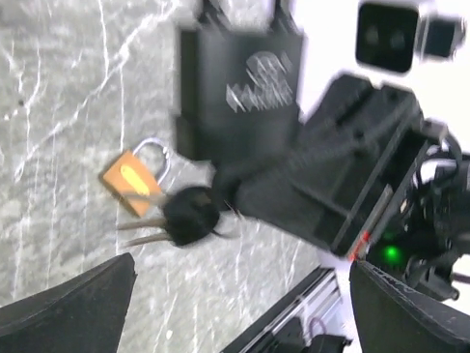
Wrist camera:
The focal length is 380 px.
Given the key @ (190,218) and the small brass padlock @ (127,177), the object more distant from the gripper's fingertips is the small brass padlock.
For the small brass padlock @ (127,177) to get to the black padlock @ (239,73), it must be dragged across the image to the right.
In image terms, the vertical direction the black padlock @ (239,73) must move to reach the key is down.
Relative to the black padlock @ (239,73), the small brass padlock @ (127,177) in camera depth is farther.
